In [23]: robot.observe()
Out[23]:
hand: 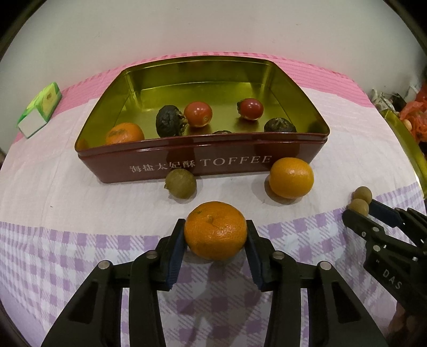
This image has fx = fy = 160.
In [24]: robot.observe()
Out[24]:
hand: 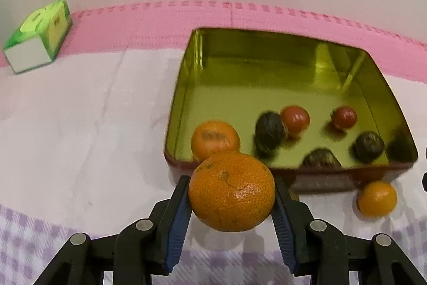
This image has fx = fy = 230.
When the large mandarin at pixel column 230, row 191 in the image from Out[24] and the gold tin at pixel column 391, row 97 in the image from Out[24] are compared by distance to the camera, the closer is the large mandarin.
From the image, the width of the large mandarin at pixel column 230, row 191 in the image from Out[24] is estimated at 4.1 centimeters.
